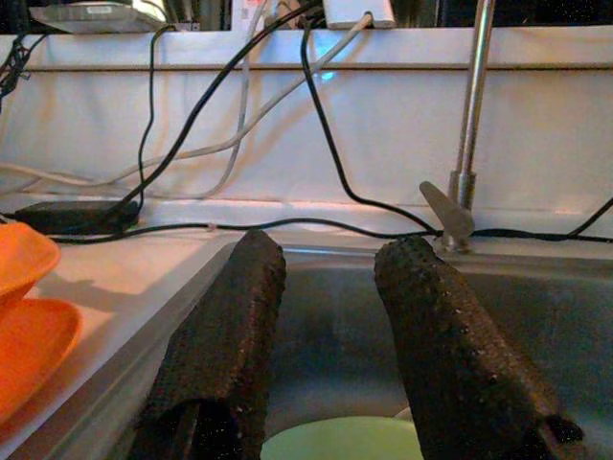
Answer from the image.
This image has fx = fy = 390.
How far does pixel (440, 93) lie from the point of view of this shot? ~44.0 centimeters.
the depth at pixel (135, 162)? ~51.4 centimeters.
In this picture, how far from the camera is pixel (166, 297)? ~32.9 centimeters.
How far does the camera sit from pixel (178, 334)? ~6.7 centimeters.
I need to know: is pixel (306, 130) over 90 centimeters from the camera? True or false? False.
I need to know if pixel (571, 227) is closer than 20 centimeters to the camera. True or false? False.
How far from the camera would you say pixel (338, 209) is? ~49.1 centimeters.
